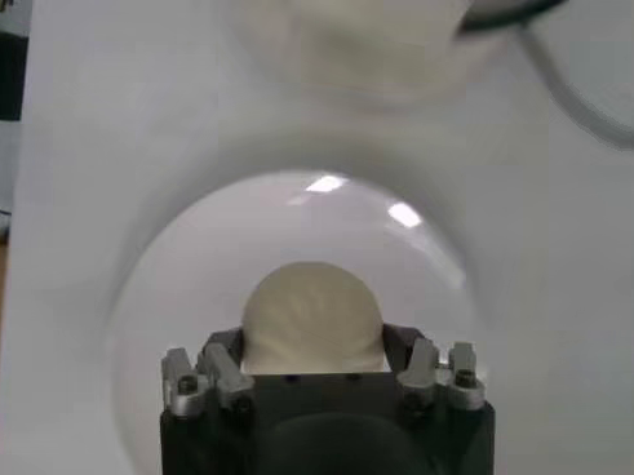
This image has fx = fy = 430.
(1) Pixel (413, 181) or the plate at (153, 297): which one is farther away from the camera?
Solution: pixel (413, 181)
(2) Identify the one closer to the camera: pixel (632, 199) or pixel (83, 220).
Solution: pixel (83, 220)
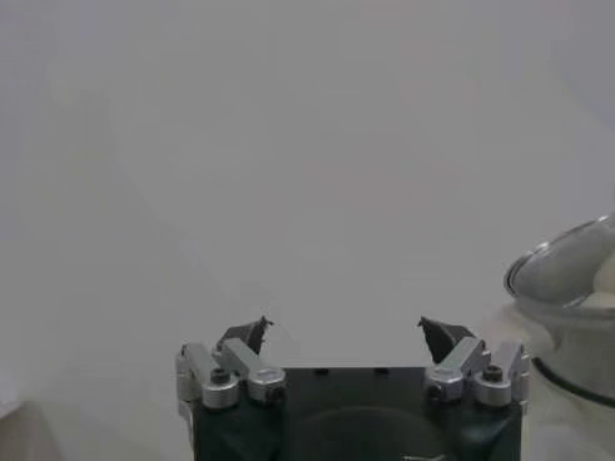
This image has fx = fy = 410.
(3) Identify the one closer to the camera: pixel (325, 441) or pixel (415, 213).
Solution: pixel (325, 441)
